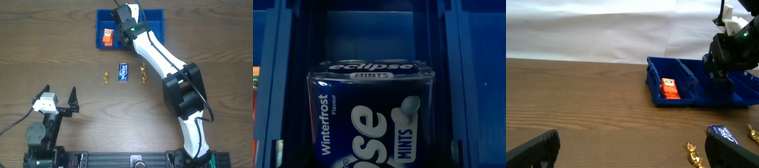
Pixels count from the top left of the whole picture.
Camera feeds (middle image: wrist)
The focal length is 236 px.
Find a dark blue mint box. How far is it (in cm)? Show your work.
Pixel: (372, 123)
Edges: (312, 125), (431, 125)
Apparent size = 431 - 312 = 119 px
Actual size: about 3.8 cm
Distance from the camera = focal length * actual size / apparent size = 236 * 3.8 / 119 = 7.5 cm
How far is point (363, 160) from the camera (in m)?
0.07
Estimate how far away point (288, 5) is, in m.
0.13
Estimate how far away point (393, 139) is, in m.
0.07
